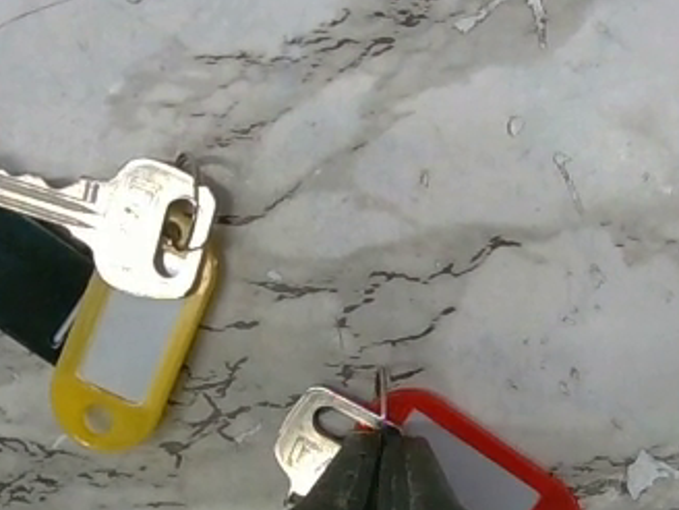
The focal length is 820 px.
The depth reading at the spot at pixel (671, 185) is 0.144 m.
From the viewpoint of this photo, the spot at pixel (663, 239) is 0.144 m away.
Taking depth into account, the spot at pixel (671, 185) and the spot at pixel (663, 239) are 0.010 m apart.
